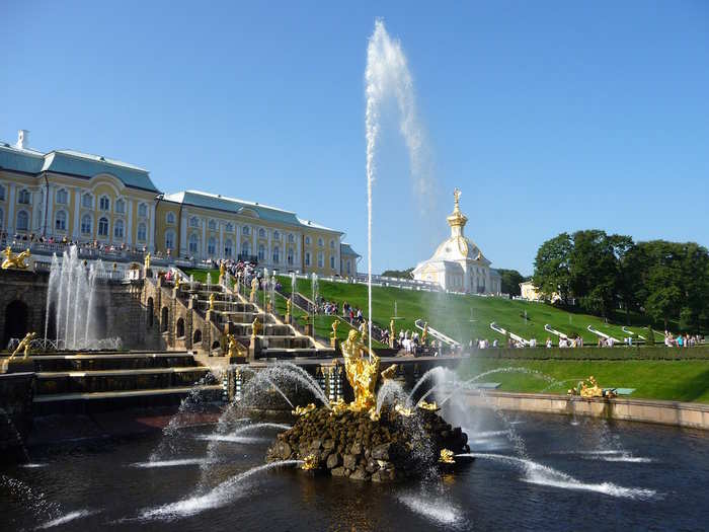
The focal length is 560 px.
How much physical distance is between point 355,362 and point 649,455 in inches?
343

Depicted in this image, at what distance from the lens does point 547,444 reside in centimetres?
1761

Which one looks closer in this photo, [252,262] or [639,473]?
[639,473]

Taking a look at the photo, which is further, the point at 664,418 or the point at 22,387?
the point at 664,418

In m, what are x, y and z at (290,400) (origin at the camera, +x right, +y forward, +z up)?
(-2.76, 24.14, -5.78)

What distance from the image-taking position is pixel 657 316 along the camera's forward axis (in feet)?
240

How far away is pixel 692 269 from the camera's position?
76875 mm

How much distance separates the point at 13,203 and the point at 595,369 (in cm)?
5840

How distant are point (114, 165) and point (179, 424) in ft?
176

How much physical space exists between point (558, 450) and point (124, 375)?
15718 mm

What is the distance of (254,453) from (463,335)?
1493 inches

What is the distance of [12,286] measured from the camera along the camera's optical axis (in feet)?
110

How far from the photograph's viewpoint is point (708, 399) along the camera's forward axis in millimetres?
22172

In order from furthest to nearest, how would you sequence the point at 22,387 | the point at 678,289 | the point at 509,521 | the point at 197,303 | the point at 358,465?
the point at 678,289 > the point at 197,303 > the point at 22,387 > the point at 358,465 > the point at 509,521

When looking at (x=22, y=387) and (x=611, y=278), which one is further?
(x=611, y=278)

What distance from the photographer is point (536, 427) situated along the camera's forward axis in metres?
20.9

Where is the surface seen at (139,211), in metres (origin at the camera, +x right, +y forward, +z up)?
(-25.93, 67.75, 6.59)

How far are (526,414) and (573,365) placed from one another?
9.20m

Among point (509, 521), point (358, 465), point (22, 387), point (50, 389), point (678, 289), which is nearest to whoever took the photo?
point (509, 521)

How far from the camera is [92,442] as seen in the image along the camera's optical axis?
55.6 ft

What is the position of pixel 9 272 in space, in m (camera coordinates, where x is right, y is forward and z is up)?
(-20.43, 33.31, -0.36)

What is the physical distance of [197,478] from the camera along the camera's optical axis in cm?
1327

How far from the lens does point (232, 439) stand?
18312mm
